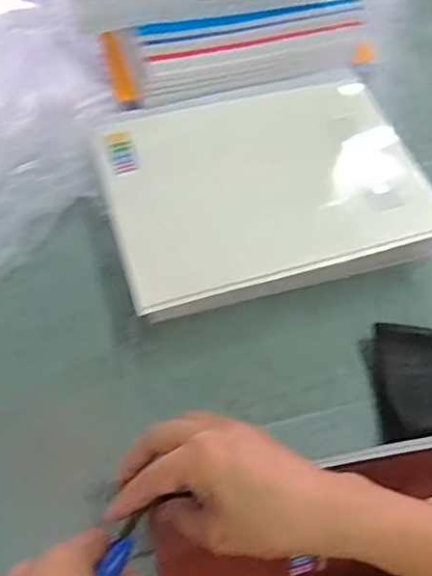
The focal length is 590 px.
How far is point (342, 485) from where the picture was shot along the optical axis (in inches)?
11.61

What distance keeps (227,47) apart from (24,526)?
41.6 centimetres

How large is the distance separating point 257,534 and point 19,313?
288 millimetres

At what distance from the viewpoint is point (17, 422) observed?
0.437m

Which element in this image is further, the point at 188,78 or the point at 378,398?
the point at 188,78

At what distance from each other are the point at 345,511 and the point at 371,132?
13.47 inches

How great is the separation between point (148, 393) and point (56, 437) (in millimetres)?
71

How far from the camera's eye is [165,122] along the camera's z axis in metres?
0.531

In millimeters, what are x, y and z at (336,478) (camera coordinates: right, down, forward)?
(63, 100, 300)

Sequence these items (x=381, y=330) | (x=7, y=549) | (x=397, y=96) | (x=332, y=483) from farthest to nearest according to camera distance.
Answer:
(x=397, y=96) > (x=381, y=330) > (x=7, y=549) > (x=332, y=483)

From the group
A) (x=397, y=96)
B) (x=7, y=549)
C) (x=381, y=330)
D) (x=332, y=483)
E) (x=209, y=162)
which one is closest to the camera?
(x=332, y=483)

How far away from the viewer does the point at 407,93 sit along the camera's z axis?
628 mm

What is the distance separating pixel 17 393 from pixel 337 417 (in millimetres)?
237

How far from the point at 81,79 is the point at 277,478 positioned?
0.449 meters

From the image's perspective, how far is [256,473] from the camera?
0.943 ft

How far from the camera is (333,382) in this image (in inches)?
17.41

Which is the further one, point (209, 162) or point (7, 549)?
point (209, 162)

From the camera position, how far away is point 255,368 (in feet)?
1.483

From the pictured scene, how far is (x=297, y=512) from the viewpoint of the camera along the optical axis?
0.279 meters

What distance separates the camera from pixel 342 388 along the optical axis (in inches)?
17.23

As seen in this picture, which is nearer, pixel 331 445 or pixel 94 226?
pixel 331 445

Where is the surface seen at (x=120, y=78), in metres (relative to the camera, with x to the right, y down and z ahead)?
(-0.084, -0.187, 0.551)

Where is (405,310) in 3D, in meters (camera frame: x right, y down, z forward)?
(0.156, 0.019, 0.471)
